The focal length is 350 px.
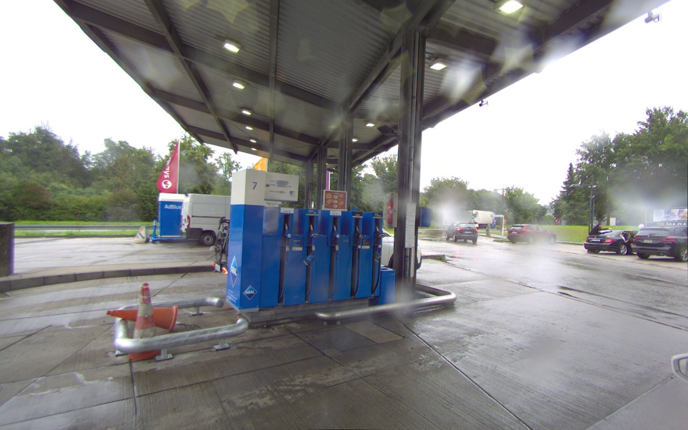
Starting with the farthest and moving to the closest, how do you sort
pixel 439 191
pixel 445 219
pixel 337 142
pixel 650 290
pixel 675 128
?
pixel 439 191, pixel 445 219, pixel 675 128, pixel 337 142, pixel 650 290

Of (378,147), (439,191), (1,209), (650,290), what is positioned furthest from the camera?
(439,191)

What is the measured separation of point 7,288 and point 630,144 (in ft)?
180

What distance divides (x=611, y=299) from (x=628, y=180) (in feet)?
158

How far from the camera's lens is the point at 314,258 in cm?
517

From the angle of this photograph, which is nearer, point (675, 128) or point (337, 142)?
point (337, 142)

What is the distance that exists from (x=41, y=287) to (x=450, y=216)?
184ft

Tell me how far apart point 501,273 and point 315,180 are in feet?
34.8

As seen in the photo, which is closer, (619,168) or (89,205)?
(89,205)

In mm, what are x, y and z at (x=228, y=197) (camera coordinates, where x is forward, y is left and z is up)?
(4903, 1636, 262)

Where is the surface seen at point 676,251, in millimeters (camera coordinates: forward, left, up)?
(16471, -15414, -1523)

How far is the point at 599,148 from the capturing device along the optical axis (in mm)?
49163

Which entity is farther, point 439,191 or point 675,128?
point 439,191

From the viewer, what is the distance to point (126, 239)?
59.3 ft

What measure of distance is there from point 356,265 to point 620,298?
17.9 ft

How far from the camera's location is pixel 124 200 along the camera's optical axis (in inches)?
1481

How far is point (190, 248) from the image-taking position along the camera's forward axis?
14.5 meters

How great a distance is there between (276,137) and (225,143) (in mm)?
6639

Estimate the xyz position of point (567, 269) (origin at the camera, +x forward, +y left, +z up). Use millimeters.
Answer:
(10924, -6848, -1534)

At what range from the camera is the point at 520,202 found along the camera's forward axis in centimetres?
7832

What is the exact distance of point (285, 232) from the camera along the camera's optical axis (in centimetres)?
480

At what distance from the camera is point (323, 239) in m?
5.24

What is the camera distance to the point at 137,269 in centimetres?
842
